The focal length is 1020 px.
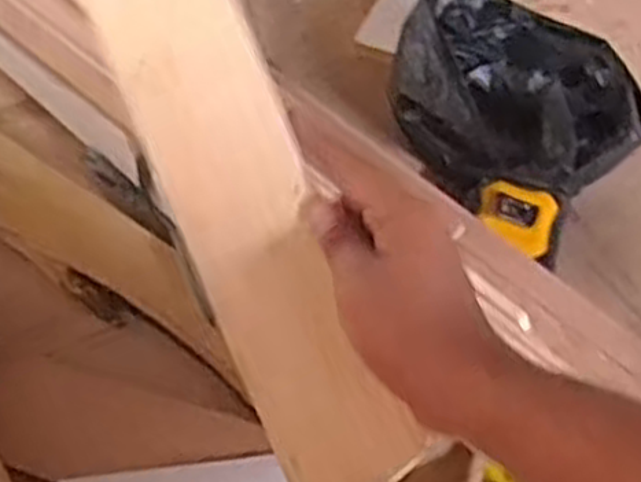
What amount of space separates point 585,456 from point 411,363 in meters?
0.086

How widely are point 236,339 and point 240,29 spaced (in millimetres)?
154

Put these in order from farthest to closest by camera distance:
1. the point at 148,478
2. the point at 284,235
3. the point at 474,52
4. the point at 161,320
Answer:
the point at 474,52, the point at 161,320, the point at 148,478, the point at 284,235

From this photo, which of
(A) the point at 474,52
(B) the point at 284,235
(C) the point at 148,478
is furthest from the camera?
(A) the point at 474,52

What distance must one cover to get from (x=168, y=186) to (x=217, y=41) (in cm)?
7.6

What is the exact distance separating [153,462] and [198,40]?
29.8cm

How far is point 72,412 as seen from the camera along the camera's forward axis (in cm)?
70.6

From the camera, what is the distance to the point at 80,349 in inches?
28.77

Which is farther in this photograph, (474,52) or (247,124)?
(474,52)

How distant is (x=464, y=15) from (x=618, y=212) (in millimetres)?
203

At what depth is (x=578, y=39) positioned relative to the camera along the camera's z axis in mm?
825

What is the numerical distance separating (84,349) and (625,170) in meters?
0.427

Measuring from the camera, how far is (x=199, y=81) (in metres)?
0.512

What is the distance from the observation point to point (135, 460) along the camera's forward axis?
679 millimetres

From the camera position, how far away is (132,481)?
65.7 cm

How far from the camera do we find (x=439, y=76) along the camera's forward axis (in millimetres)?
747

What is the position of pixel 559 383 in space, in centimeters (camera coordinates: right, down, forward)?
(10.1, 6.0, 42.4)

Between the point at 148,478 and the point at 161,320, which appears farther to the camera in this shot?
the point at 161,320

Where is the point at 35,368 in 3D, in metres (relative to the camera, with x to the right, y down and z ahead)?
(-0.199, 0.090, 0.726)

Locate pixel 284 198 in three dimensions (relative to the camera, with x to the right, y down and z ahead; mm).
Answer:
(-17, -20, 500)

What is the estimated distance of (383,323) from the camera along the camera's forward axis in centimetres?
45.6

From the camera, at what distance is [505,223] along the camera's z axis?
730 millimetres

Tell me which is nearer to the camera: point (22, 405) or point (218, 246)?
point (218, 246)
